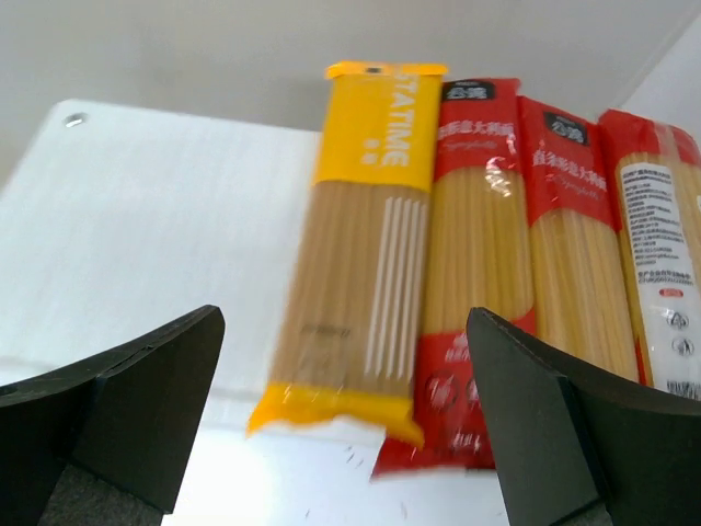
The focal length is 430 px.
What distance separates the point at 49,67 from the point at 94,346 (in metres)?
0.414

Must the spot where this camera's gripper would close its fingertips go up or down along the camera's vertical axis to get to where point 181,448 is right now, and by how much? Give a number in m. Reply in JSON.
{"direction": "down", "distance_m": 0.033}

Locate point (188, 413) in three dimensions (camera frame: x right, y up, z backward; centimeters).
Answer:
(-4.9, -4.4, -12.2)

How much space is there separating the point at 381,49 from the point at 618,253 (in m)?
0.303

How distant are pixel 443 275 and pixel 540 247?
0.066 metres

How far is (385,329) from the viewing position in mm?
233

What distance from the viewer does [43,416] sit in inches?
2.62

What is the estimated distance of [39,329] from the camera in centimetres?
24.6

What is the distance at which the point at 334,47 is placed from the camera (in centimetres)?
43.9

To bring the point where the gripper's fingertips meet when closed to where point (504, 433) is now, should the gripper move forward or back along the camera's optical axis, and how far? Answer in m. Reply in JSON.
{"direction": "back", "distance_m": 0.038}

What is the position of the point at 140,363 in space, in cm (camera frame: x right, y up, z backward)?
(-4.9, -2.3, -9.5)

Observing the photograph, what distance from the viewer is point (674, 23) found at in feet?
1.308

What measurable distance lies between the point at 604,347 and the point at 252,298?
0.672 feet

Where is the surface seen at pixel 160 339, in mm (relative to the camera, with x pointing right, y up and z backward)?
(-50, -20, -108)

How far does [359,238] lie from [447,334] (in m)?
0.076

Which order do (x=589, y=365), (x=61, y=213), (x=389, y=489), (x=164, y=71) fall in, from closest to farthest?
(x=589, y=365), (x=61, y=213), (x=164, y=71), (x=389, y=489)

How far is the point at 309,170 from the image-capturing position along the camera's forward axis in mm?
315

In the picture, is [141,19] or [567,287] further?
[141,19]

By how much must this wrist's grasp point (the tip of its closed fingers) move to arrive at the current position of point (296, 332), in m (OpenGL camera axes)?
(-0.029, -0.020, -0.085)

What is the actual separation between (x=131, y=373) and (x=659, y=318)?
0.276 m

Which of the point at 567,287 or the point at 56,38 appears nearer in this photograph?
the point at 567,287

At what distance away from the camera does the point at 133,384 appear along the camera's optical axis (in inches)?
3.62

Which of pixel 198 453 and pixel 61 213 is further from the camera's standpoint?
pixel 198 453

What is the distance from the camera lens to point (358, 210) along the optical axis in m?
0.267

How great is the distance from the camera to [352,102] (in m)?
0.313

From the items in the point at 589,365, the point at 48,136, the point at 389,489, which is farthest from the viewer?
the point at 389,489

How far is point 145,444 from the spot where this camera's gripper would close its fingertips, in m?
0.071
